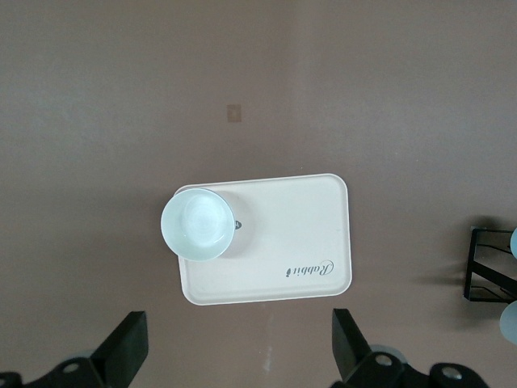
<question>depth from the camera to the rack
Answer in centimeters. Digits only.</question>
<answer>51.7</answer>
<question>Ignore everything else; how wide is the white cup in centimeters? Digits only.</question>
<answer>11.8</answer>
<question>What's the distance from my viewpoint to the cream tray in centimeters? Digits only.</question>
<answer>55.9</answer>
